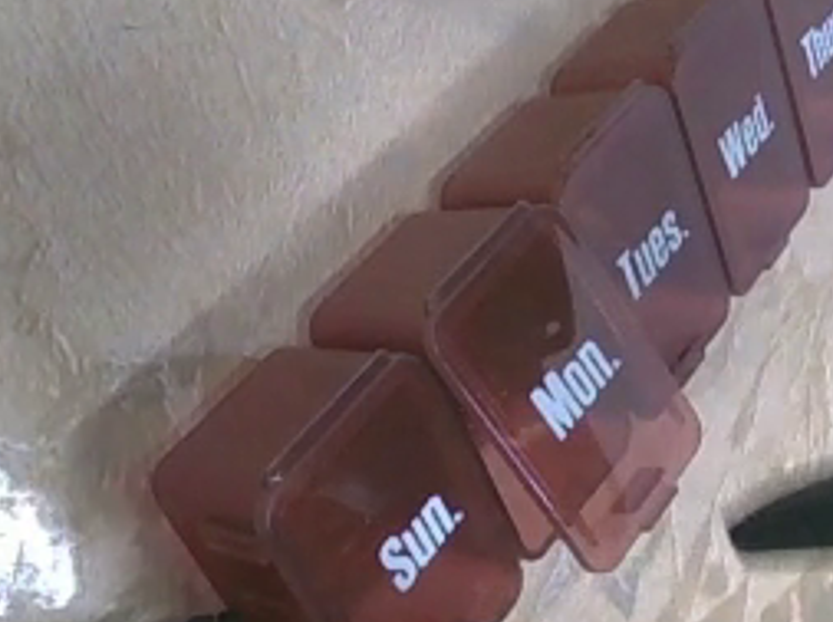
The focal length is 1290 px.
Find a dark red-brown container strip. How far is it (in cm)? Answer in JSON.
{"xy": [699, 44], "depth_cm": 17.3}
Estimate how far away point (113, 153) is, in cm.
14.4
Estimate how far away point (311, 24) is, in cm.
16.2
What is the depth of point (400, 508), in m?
0.138
